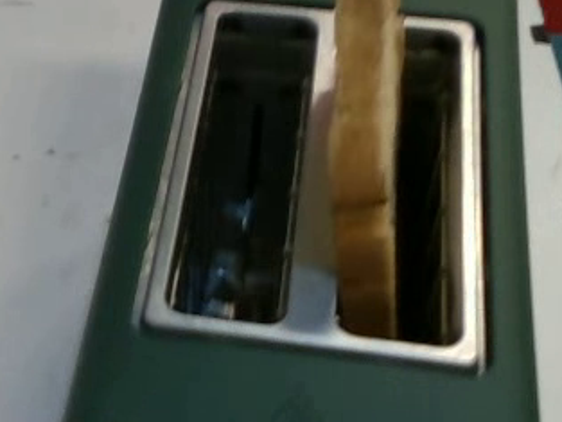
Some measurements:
Give me the direct distance from the spot at pixel (45, 277) to the spot at pixel (49, 395). Measure in centimetres. No need to be exact. Say it as you would aloud. Six centimetres
Which is the more distant of the spot at pixel (245, 164) and the spot at pixel (347, 356)? The spot at pixel (245, 164)
Find the bread and give the pixel. (368, 176)
